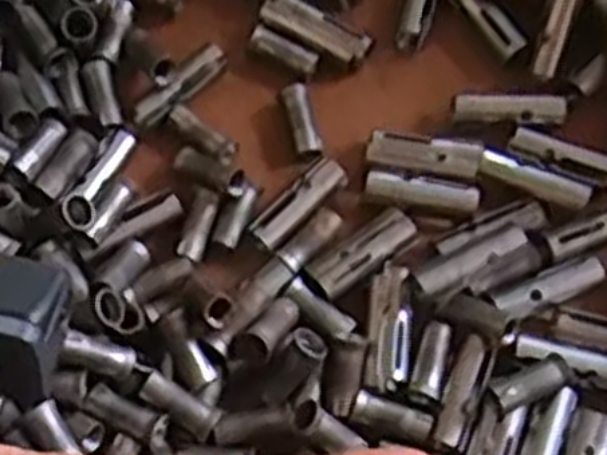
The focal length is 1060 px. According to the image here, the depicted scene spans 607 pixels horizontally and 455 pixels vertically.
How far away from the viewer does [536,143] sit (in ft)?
1.170

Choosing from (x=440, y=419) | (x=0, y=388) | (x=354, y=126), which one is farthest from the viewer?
(x=354, y=126)

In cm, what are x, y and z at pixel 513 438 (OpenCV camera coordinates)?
(6.4, 6.4, 32.2)

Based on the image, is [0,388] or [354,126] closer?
[0,388]

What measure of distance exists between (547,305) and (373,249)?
0.190 ft

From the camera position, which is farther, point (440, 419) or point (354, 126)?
point (354, 126)

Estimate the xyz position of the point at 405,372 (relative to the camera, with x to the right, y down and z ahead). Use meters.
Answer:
(0.032, 0.045, 0.330)

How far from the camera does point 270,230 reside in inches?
13.43

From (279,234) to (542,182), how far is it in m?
0.087

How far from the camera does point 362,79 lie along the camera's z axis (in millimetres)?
374

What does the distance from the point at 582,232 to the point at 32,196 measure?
177 mm

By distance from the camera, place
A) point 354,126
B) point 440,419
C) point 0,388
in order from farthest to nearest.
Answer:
point 354,126 → point 440,419 → point 0,388

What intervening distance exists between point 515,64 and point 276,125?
84mm

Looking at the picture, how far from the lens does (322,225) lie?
34.6 cm

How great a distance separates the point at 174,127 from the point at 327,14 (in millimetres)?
67

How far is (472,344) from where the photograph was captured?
1.093 ft

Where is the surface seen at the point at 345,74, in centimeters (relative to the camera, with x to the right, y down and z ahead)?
(1.4, -5.3, 37.4)

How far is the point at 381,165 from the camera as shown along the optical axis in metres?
0.354

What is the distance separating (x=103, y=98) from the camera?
1.174ft

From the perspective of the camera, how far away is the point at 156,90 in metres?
0.358

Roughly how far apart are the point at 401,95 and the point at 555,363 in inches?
4.28

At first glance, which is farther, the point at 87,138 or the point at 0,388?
the point at 87,138

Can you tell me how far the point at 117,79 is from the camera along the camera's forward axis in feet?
1.203
